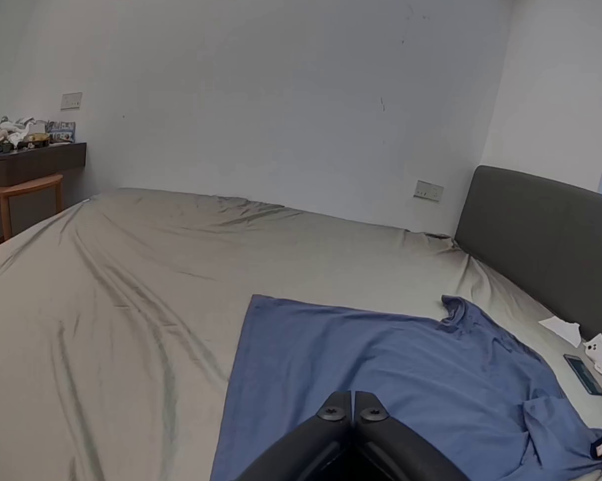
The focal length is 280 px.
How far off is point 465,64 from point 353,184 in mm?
989

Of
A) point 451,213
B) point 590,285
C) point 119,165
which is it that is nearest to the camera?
point 590,285

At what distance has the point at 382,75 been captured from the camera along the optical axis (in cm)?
128.0

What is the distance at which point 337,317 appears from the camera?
581mm

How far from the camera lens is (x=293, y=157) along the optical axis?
1.41 metres

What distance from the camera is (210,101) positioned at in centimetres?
130.3

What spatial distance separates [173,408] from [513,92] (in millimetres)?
1903

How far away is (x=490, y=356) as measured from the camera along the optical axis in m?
0.48

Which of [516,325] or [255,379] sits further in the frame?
[516,325]

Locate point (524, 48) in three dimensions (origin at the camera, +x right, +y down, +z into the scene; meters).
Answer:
(1.190, -1.178, 1.035)

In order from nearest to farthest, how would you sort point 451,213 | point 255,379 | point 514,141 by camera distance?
point 255,379 → point 514,141 → point 451,213

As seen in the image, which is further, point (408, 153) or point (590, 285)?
point (408, 153)

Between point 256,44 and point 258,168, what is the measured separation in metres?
0.65

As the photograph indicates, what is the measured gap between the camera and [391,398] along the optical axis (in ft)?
1.23

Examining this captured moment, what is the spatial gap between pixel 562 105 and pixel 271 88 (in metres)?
1.39

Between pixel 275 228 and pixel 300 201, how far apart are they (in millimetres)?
407

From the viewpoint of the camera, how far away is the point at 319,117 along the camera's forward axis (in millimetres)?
1352

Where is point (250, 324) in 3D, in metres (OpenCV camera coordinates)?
(-0.098, 0.156, 0.517)

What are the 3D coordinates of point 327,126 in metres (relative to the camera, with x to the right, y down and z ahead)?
(0.116, -0.581, 1.367)

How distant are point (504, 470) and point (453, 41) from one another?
185.1cm

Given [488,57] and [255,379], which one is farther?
[488,57]

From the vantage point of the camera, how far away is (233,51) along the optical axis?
1.22 m

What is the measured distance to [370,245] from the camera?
3.676 ft
